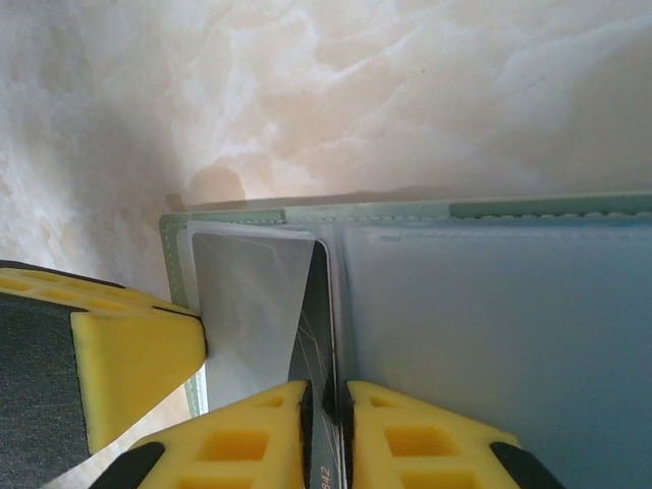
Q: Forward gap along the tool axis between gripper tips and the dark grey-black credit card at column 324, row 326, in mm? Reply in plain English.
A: The along-axis distance from the fingertips to the dark grey-black credit card at column 324, row 326 works out to 11 mm.
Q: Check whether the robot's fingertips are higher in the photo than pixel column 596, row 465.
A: Yes.
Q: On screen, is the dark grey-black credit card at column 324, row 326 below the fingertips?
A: No.
